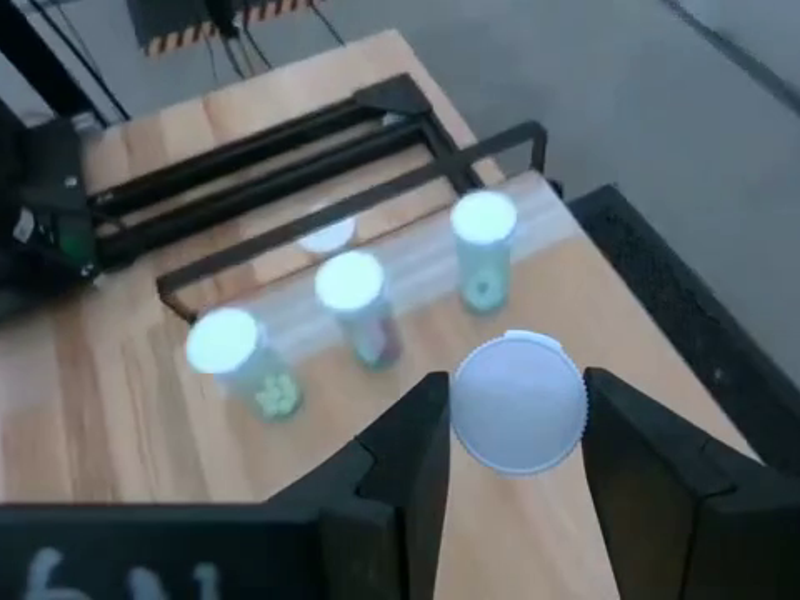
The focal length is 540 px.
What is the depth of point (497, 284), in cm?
23.9
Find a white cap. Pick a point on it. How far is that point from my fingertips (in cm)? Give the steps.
Where the fingertips would meet: at (512, 395), depth ≈ 10.9 cm
White cap: at (517, 392), depth ≈ 10.0 cm
Forward = object depth - fingertip depth = 10.0 - 10.9 = -0.9 cm
Right of the fingertips ≈ 0.0 cm
Down from the fingertips ≈ -0.2 cm
Total distance = sqrt(forward^2 + right^2 + down^2) = sqrt((-0.9)^2 + 0.0^2 + (-0.2)^2) = 0.9 cm
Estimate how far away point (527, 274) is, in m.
0.267
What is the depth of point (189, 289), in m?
0.448
